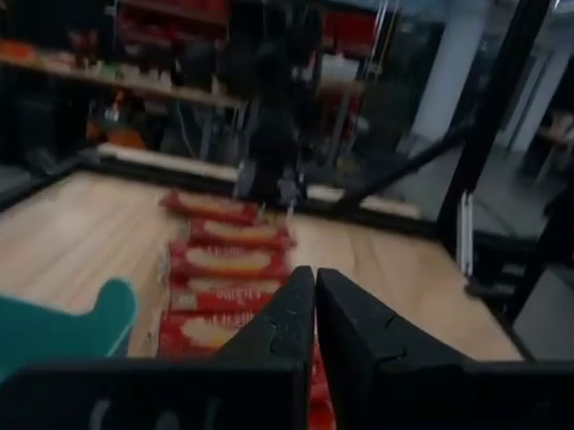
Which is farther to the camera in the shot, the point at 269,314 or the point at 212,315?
the point at 212,315

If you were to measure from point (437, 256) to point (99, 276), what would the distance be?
22.24 inches

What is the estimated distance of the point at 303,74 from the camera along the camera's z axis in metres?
0.434

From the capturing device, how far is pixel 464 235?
0.698m

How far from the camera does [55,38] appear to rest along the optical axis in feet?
10.531

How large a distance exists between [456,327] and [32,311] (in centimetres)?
48.6

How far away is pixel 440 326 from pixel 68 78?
9.531 feet

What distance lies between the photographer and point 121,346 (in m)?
0.235

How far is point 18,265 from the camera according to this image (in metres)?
0.449

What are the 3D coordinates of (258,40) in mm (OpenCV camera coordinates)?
(-32, -201, 444)

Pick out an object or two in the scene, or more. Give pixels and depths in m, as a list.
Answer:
- bags (223, 263): 0.510 m

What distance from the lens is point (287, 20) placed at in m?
0.466

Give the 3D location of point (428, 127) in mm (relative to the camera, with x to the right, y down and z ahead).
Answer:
(1652, -1024, 4527)

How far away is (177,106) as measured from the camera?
2968 millimetres

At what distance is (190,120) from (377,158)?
1611 mm

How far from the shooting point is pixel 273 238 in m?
0.610

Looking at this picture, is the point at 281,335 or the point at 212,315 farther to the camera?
the point at 212,315

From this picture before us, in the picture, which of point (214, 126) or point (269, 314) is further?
point (214, 126)
